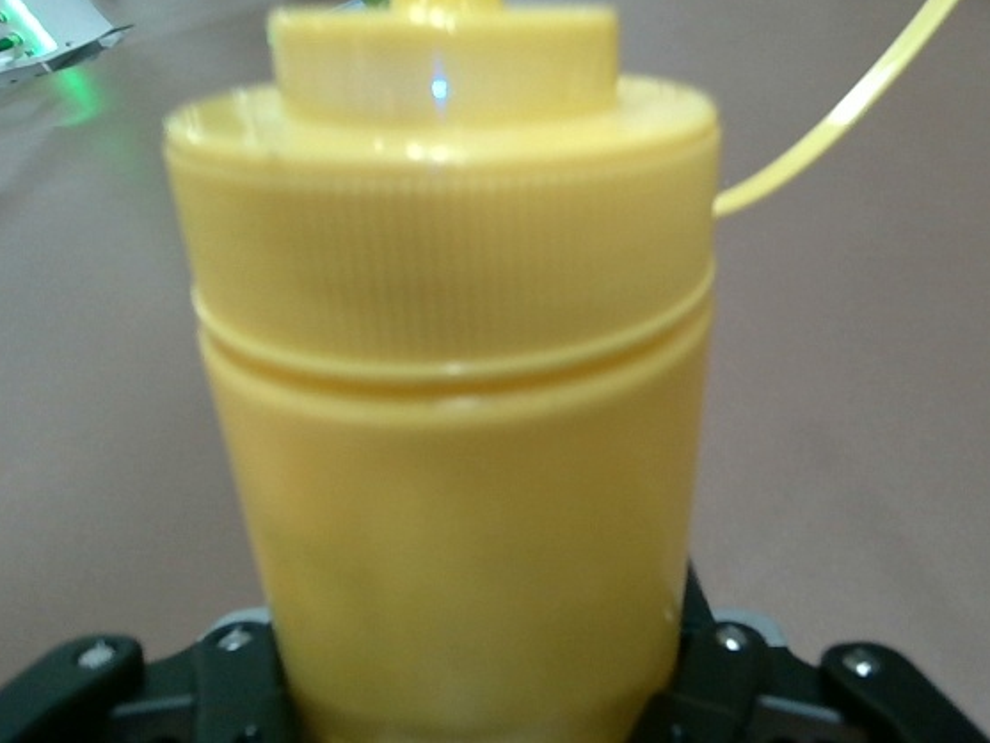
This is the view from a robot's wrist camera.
What's the image-vertical offset of the yellow bottle at <447, 228> from the gripper's line in the wrist camera? Round it. A correction of 8 centimetres up.
